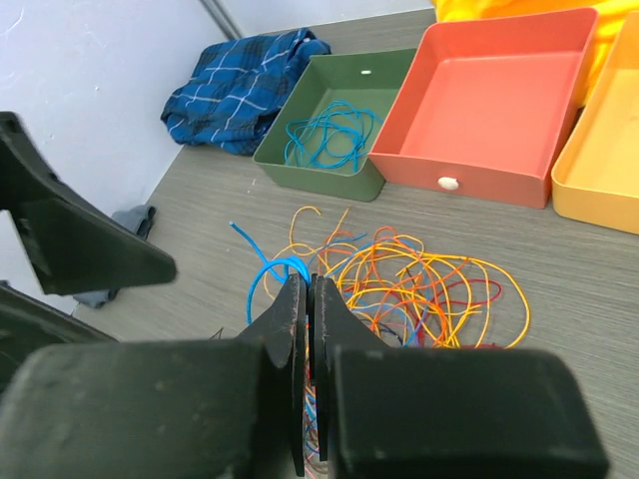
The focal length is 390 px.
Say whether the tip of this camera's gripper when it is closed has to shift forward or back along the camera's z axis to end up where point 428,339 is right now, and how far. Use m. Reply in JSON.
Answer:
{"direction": "forward", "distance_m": 0.228}

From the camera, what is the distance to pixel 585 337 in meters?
0.321

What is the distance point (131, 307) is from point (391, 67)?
1.734ft

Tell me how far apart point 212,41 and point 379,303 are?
28.64 inches

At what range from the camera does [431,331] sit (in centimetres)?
38.0

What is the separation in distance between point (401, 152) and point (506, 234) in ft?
0.559

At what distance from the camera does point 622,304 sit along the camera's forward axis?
32.0cm

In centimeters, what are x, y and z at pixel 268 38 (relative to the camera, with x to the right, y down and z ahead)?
(-10.2, -38.7, 74.8)

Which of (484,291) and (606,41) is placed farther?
(606,41)

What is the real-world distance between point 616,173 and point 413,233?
20.0cm

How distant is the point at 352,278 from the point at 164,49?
63.7 cm

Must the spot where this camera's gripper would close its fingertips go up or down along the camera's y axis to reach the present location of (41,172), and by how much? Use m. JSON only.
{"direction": "up", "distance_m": 0.053}

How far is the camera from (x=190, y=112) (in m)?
0.710

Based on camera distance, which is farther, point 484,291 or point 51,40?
point 51,40

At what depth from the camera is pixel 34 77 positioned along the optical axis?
2.039 feet

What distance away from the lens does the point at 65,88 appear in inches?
25.88

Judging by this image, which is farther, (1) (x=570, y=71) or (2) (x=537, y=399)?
(1) (x=570, y=71)

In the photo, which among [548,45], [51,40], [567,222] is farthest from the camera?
[51,40]

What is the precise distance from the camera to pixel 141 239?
21.6 cm

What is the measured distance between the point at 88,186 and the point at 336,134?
0.480 meters

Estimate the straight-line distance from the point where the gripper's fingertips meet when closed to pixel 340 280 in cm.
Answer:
30.3

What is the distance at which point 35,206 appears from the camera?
201 millimetres

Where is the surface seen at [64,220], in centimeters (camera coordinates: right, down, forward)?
(-13.6, -1.0, 20.5)

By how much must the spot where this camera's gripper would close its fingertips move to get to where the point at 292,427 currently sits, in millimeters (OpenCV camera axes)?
(-2, 11, -89)

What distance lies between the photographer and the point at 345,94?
0.614 meters

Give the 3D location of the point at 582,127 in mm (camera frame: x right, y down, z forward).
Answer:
(250, -107, 369)

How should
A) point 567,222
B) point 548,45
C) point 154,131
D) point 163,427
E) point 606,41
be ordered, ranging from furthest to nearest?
1. point 154,131
2. point 548,45
3. point 606,41
4. point 567,222
5. point 163,427
